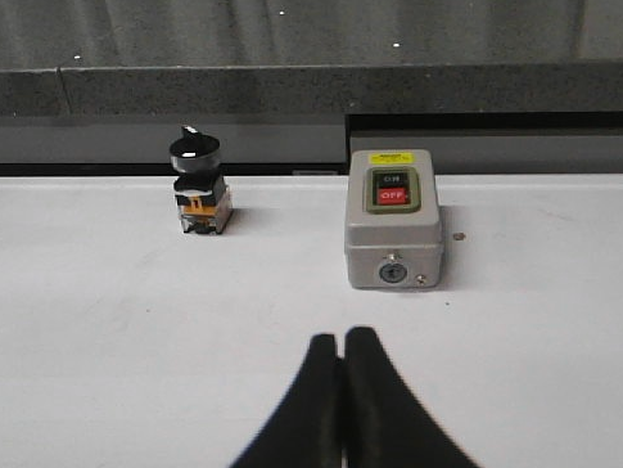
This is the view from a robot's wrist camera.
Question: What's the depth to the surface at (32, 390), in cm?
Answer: about 34.8 centimetres

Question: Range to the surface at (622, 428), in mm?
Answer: about 298 millimetres

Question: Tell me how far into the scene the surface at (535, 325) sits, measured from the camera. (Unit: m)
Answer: about 0.361 metres

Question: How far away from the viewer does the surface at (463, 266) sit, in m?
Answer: about 0.412 metres

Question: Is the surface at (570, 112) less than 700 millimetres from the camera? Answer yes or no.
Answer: yes

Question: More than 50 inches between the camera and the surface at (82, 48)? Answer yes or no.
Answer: no

